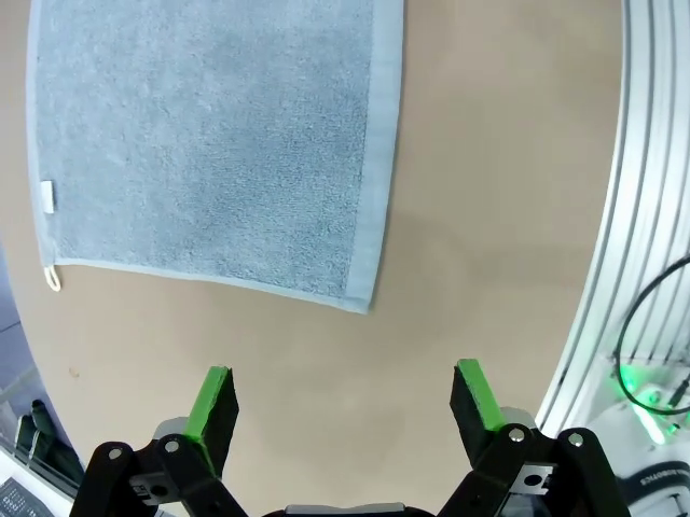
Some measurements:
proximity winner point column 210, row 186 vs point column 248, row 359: point column 210, row 186
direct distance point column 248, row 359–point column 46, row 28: 14.4 inches
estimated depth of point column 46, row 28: 9.3 inches
